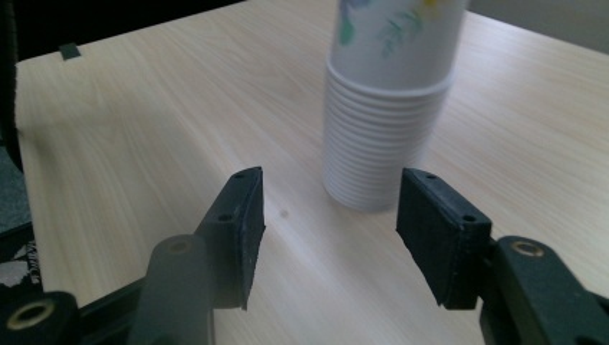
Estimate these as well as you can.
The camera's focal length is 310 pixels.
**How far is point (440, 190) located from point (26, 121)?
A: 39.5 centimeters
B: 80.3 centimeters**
A: 39.5 centimeters

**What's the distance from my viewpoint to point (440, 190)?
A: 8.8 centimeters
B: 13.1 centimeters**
A: 8.8 centimeters

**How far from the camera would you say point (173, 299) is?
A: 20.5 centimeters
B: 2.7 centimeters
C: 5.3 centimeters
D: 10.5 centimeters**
C: 5.3 centimeters

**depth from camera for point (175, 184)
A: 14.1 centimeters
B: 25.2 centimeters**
B: 25.2 centimeters

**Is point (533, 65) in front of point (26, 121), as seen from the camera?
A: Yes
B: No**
B: No

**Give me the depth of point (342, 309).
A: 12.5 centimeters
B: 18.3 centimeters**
B: 18.3 centimeters

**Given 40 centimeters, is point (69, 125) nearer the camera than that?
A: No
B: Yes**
B: Yes

